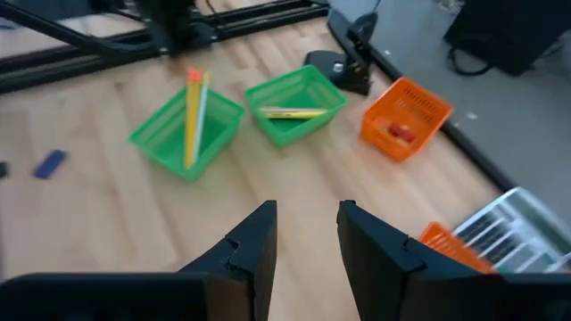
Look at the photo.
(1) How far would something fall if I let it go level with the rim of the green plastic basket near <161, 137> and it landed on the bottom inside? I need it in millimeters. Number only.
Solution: 49
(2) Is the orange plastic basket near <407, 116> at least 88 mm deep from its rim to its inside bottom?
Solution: Nope
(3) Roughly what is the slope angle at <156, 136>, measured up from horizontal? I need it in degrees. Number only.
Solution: 73
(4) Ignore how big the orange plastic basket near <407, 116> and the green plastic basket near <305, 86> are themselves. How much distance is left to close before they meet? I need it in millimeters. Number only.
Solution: 39
